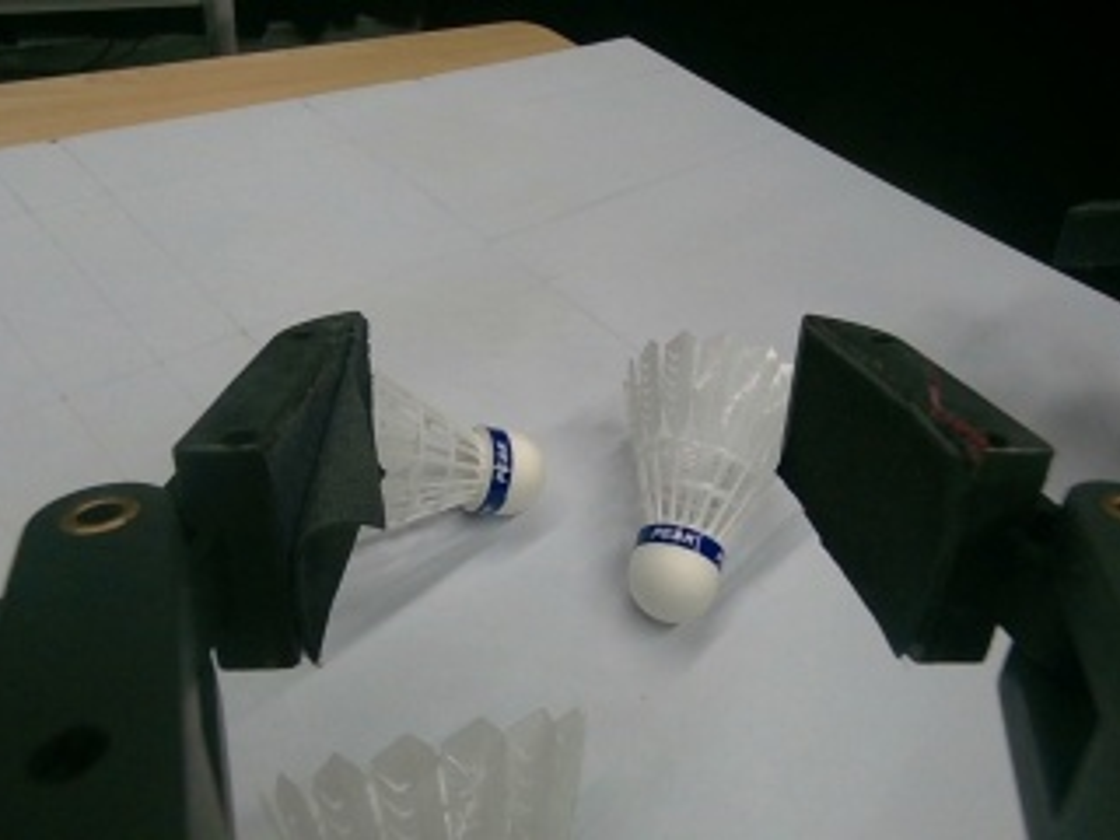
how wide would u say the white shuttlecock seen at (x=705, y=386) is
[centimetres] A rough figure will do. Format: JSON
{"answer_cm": 4}
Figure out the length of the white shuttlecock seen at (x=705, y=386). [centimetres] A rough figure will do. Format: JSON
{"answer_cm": 8}
